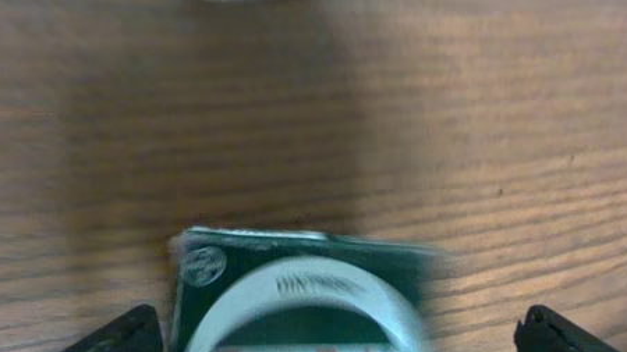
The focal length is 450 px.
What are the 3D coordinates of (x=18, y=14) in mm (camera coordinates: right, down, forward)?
(-83, -46, 131)

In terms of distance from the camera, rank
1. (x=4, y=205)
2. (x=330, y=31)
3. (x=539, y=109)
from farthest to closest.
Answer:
1. (x=539, y=109)
2. (x=330, y=31)
3. (x=4, y=205)

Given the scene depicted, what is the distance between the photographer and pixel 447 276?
0.160 meters

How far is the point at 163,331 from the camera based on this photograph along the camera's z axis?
0.134 m

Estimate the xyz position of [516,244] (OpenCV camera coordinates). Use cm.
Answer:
(7.7, 2.6, 16.8)

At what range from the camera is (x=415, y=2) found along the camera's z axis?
164 mm

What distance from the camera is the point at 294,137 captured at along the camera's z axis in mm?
149

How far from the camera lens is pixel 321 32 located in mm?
154

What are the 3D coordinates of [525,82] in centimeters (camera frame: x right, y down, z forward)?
(8.4, -3.7, 17.4)

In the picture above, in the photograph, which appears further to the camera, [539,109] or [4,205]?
[539,109]

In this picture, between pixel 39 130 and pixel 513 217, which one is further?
pixel 513 217

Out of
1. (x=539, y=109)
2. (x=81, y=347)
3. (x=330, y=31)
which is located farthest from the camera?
(x=539, y=109)

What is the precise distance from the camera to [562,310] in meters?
0.171

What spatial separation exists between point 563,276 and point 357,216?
0.295 ft

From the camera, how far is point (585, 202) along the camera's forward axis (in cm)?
17.8

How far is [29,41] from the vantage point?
0.430 feet

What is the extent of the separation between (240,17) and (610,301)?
180mm

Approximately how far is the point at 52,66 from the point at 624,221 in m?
0.217

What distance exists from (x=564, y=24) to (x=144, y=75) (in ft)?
0.539

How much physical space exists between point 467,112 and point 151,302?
0.126 metres

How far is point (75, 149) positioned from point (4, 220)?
0.026 m

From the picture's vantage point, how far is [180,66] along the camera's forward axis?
0.464 feet

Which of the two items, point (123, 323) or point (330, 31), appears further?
point (330, 31)
